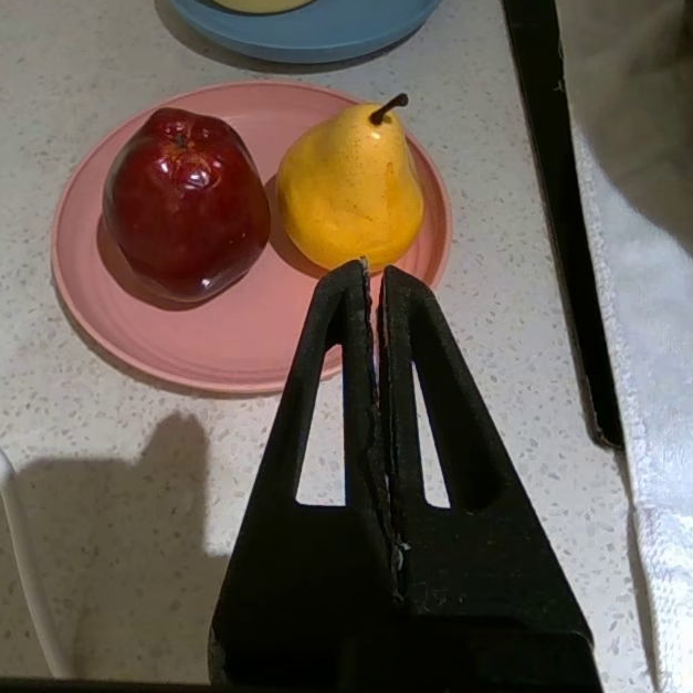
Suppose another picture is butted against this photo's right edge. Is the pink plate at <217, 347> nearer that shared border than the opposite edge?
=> no
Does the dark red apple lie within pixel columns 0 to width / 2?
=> yes
